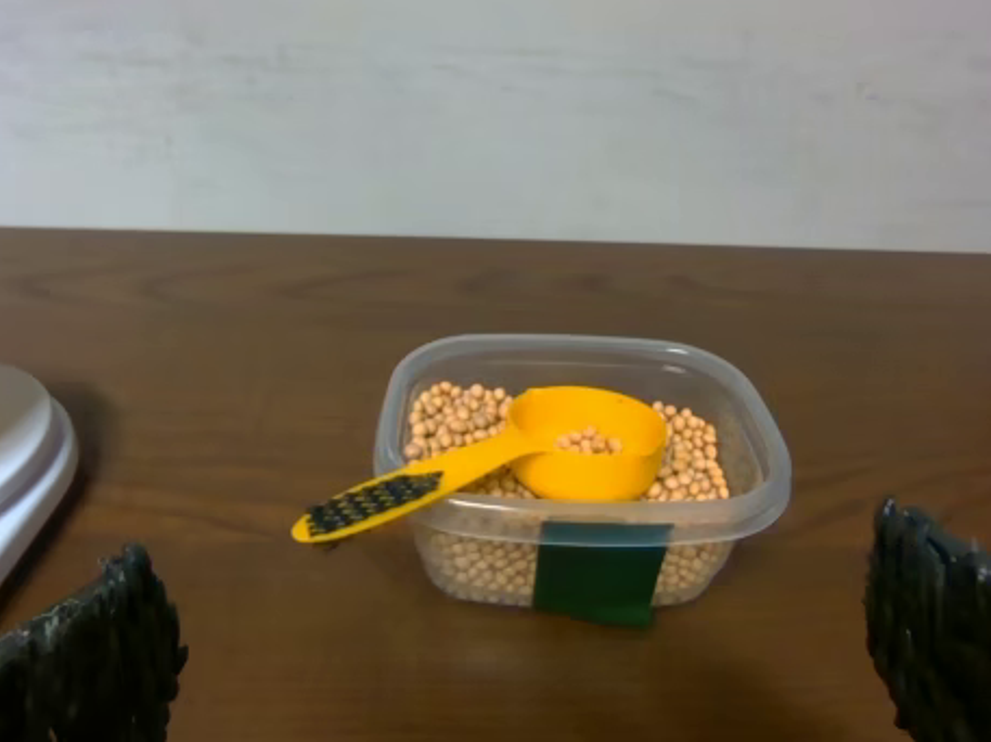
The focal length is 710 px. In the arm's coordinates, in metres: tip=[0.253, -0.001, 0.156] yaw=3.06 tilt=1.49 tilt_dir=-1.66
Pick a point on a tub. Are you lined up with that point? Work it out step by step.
Tub: pixel (491, 565)
Going straight down, the gripper lands: below the picture
Offset right in the picture ~ 0.007 m
Offset up in the picture ~ 0.128 m
Picture right, in the arm's axes = (cos(yaw), sin(yaw)) = (cos(3.06), sin(3.06)) = (-0.997, 0.082)
Picture up, in the arm's axes = (-sin(yaw), cos(yaw)) = (-0.082, -0.997)
Move = offset right * picture right + offset up * picture up = 0.007 * (-0.997, 0.082) + 0.128 * (-0.082, -0.997) = (-0.017, -0.127) m
New position = tip + move = (0.253, -0.001) + (-0.017, -0.127) = (0.236, -0.128) m
Length of the move = sqrt((-0.017)**2 + (-0.127)**2) = 0.128 m
Lined up (within 0.02 m)? 0.128 >= 0.02, so no
